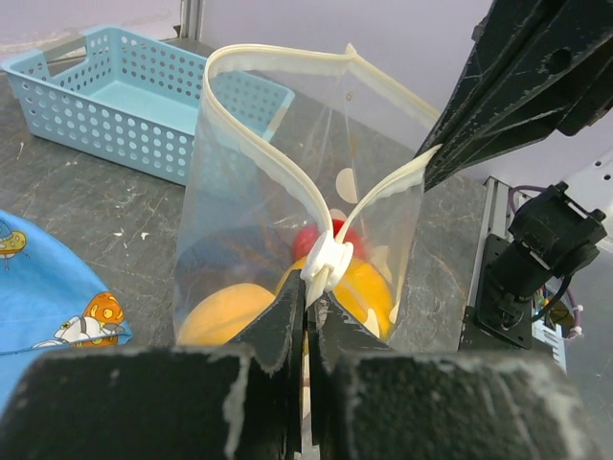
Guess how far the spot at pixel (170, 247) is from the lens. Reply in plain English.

The distance between the lens and the spot at pixel (170, 247) is 39.3 centimetres.

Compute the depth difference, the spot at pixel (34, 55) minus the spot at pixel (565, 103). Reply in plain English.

Subtracting the depth of the spot at pixel (565, 103) from that of the spot at pixel (34, 55) gives 25.6 centimetres.

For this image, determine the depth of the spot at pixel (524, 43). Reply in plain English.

The depth at the spot at pixel (524, 43) is 14.5 centimetres.

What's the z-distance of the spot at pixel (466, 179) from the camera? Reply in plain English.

In this image, the depth of the spot at pixel (466, 179) is roughly 71.7 centimetres.

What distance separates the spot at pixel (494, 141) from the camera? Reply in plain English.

The spot at pixel (494, 141) appears at a camera distance of 19.3 centimetres.

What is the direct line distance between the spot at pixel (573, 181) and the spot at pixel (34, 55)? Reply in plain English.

The segment joining the spot at pixel (573, 181) and the spot at pixel (34, 55) has a length of 62.1 centimetres.

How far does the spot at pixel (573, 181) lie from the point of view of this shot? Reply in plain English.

The photo places the spot at pixel (573, 181) at a depth of 39.9 centimetres.

